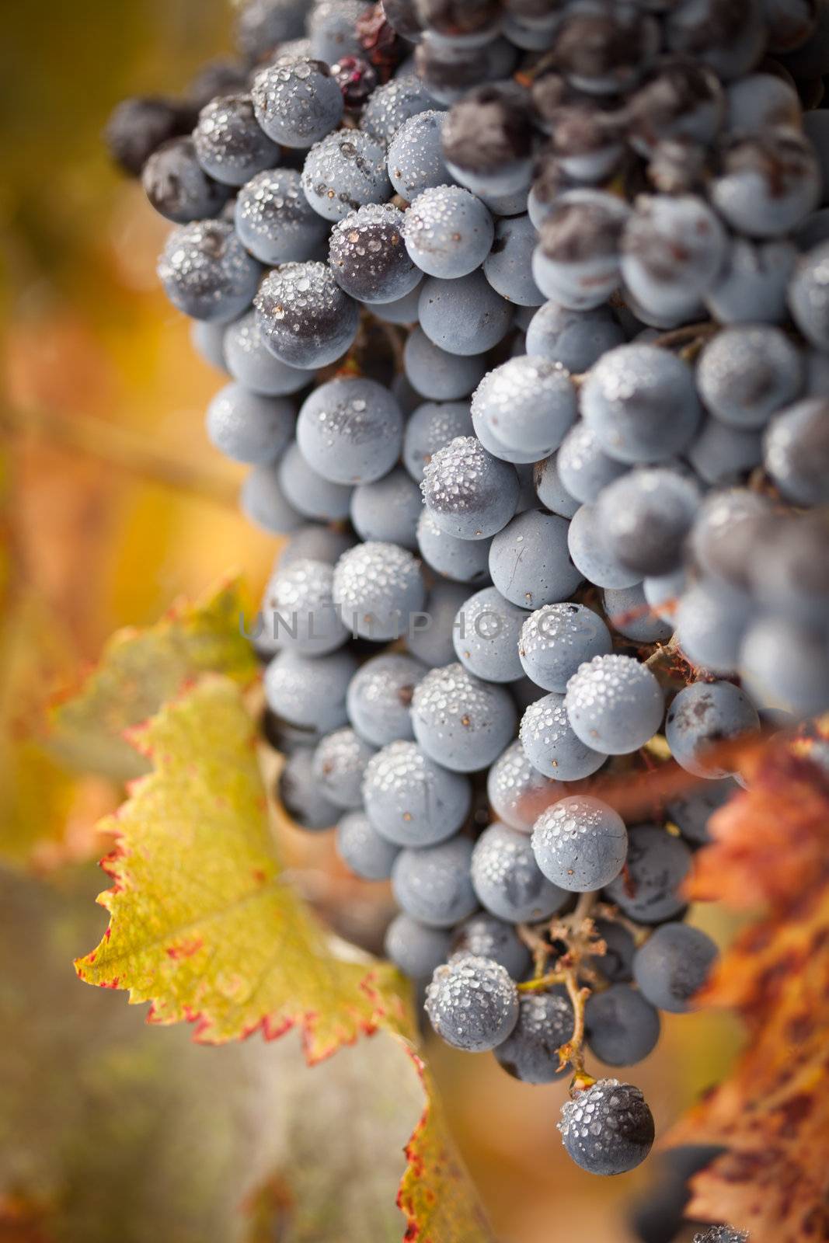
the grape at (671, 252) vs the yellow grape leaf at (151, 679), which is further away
yellow grape leaf

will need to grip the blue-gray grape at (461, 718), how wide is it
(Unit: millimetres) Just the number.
15

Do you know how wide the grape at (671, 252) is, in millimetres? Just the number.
13

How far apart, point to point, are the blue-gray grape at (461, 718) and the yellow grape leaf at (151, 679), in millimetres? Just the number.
66

